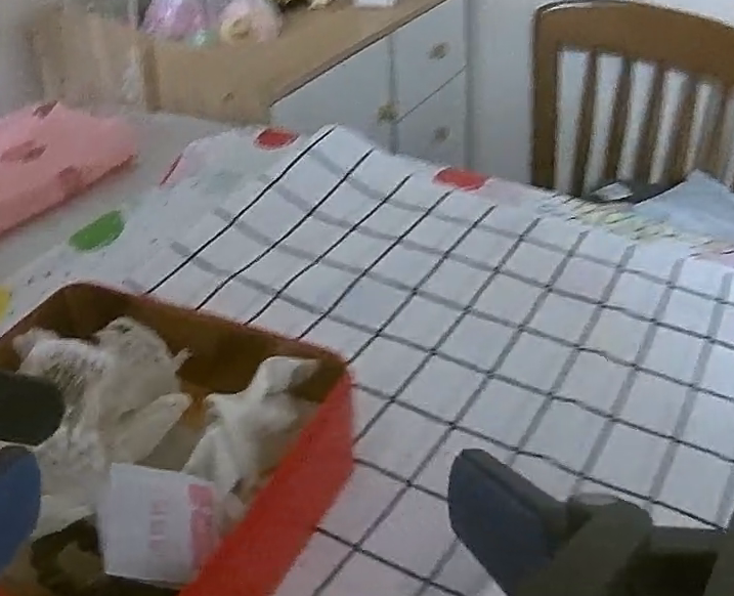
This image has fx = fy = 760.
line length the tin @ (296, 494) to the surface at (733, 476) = 23 cm
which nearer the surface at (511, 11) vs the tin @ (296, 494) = the tin @ (296, 494)
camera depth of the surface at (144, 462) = 33 cm
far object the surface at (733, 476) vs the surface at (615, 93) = the surface at (615, 93)
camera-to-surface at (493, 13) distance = 119 cm
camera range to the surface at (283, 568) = 33 cm
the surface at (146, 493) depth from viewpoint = 28 cm
